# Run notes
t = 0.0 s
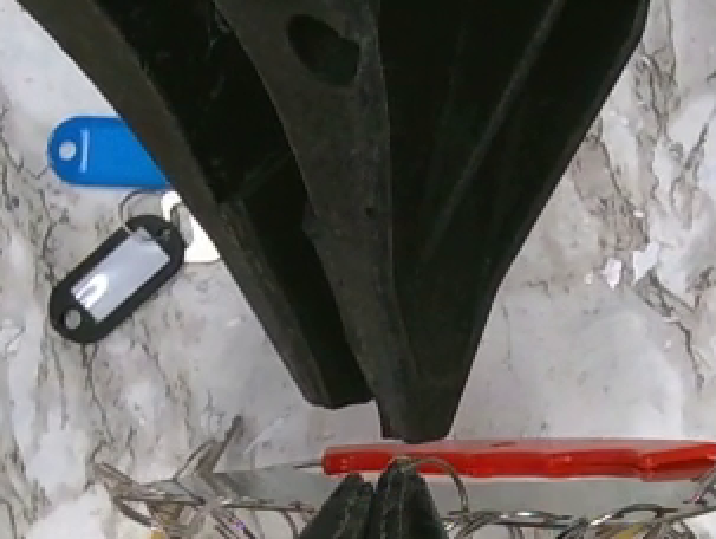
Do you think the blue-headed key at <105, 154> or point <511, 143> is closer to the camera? point <511, 143>
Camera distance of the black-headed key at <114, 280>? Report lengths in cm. 29.3
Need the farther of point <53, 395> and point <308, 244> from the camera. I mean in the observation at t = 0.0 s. point <53, 395>
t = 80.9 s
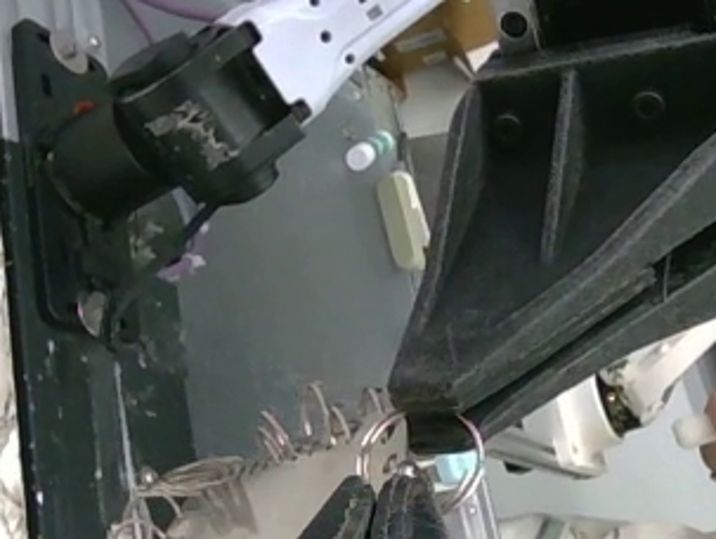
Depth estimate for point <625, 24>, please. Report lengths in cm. 20.2
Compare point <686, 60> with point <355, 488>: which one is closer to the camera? point <355, 488>
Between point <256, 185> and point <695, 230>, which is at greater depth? point <256, 185>
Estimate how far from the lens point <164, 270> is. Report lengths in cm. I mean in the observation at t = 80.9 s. 61.4
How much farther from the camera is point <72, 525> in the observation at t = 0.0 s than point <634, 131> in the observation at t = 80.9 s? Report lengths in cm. 9.2
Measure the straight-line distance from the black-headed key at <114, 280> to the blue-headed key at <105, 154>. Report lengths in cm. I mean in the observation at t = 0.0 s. 4.0
